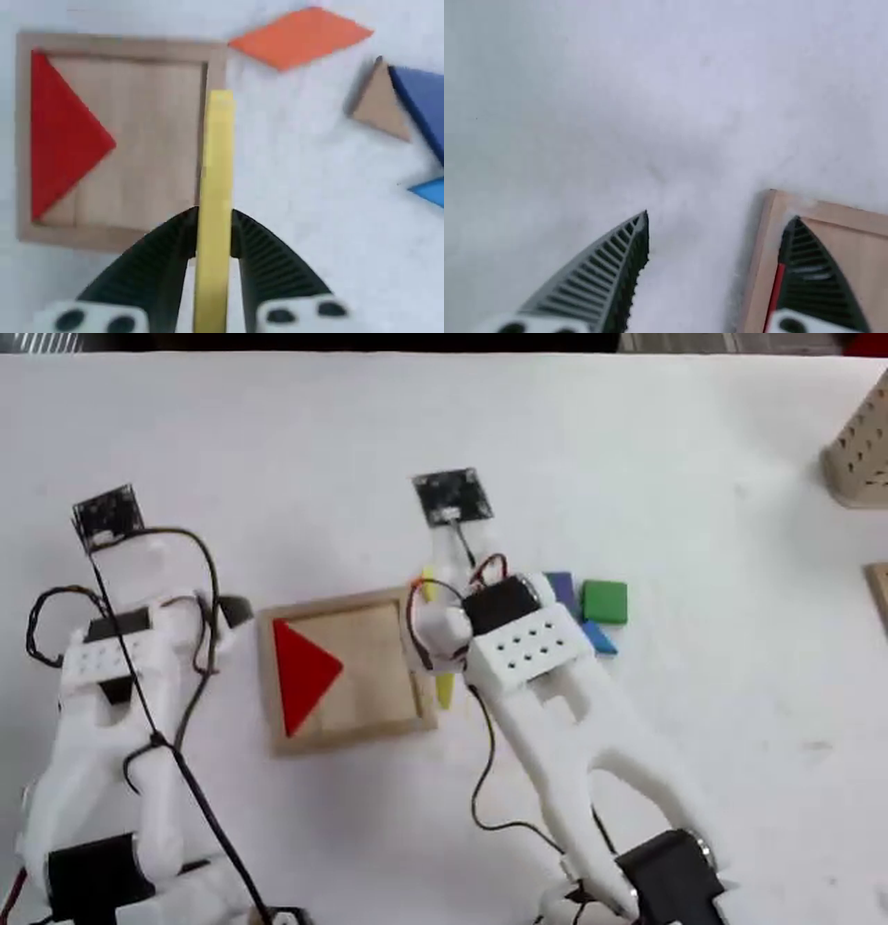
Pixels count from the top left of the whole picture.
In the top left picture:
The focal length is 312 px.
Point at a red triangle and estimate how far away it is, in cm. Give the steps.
Pixel: (63, 131)
Endpoints: (30, 136), (111, 136)
Size in pixels = 111 − 30 = 81 px
True size ≈ 4.7 cm
Depth = focal length × true size ÷ size in pixels = 312 × 4.7 ÷ 81 = 18.1 cm
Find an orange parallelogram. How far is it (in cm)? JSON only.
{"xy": [302, 35], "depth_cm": 16.5}
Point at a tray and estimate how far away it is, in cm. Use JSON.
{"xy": [117, 45], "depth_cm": 17.0}
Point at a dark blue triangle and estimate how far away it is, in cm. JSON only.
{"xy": [423, 96], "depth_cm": 16.3}
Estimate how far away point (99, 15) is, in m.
0.17
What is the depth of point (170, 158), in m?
0.18
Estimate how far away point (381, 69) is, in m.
0.16
